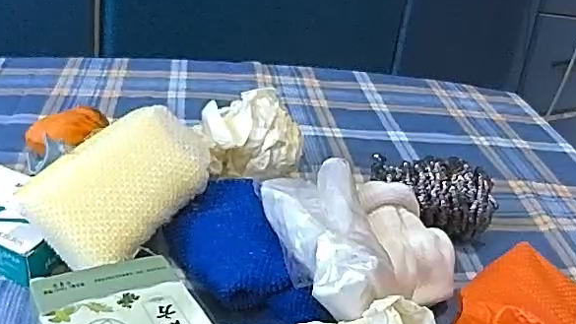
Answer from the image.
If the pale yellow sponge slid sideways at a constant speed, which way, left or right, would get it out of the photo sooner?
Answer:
left
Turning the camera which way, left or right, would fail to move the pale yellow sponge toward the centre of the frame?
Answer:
right
